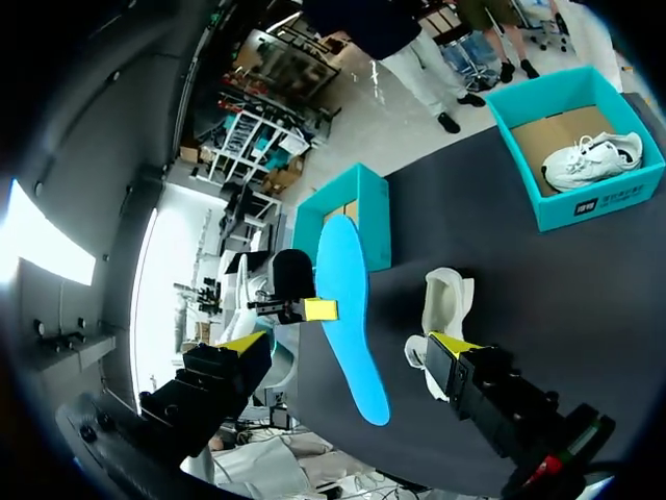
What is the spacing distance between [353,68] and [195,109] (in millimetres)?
3191

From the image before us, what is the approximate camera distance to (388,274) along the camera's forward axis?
621 millimetres

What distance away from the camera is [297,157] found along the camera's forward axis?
344.4 centimetres

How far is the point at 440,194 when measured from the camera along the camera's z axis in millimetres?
542

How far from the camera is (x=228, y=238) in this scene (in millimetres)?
3962

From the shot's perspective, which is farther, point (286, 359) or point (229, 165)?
point (229, 165)

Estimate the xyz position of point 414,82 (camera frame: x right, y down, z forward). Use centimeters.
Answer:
(45.2, -120.6, 111.9)

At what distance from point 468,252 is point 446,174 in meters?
0.234

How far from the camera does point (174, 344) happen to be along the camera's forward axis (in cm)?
102.6

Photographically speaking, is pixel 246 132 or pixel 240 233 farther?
pixel 240 233

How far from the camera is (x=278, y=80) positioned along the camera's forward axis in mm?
3756

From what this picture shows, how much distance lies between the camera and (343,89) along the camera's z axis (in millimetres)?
3219

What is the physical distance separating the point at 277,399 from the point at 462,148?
4.936 ft

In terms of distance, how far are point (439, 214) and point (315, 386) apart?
75.5 centimetres

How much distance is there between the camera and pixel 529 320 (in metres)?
0.312

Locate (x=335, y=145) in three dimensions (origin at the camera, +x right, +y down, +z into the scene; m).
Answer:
(-0.196, -1.549, 2.778)

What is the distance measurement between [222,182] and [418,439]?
5.239 metres

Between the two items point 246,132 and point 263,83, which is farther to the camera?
point 246,132

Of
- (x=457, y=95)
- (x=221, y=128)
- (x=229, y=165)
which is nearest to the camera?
(x=457, y=95)

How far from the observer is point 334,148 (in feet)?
9.083

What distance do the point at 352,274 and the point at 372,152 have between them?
7.258 feet

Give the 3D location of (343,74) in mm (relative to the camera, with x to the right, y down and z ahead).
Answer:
(-124, -3942, 3537)

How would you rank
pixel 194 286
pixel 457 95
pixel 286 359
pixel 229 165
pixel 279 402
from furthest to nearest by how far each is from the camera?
pixel 229 165, pixel 194 286, pixel 457 95, pixel 279 402, pixel 286 359
